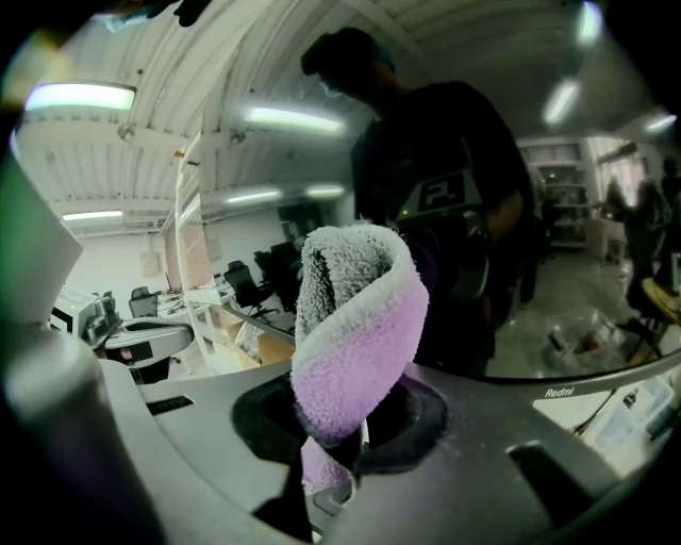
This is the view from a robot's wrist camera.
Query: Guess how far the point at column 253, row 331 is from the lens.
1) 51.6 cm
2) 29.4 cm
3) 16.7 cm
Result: 1) 51.6 cm
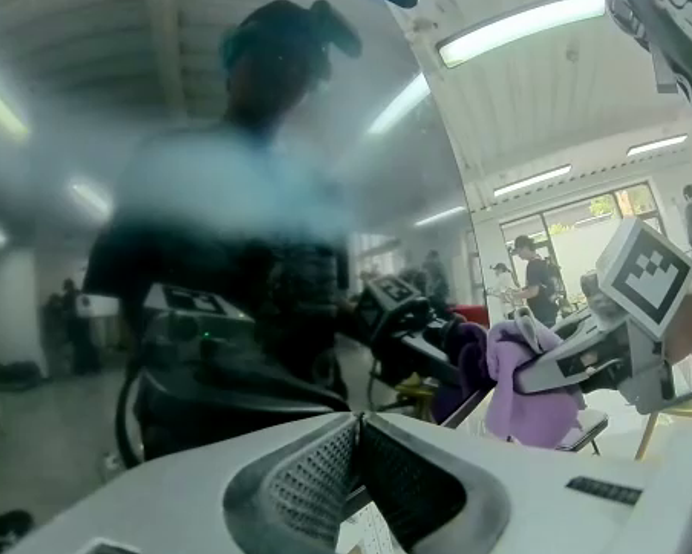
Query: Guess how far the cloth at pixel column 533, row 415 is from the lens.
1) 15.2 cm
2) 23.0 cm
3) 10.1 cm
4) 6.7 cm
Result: 1) 15.2 cm
